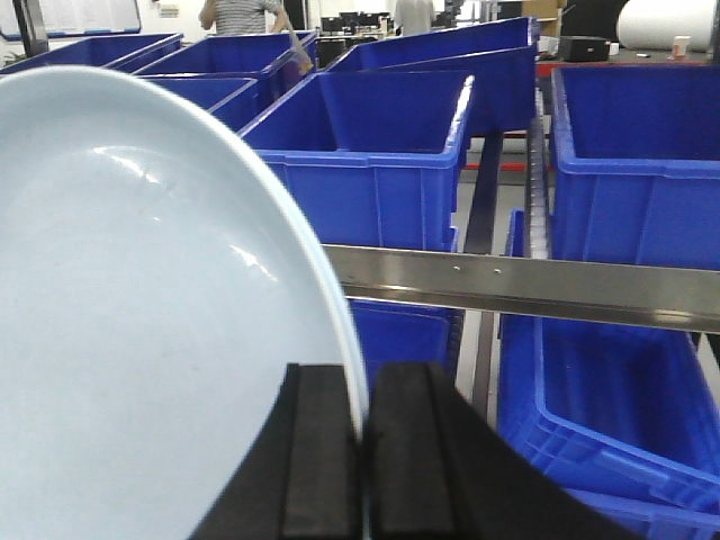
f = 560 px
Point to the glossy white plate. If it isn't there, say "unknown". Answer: (135, 314)
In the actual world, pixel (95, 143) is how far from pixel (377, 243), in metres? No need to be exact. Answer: 0.71 metres.
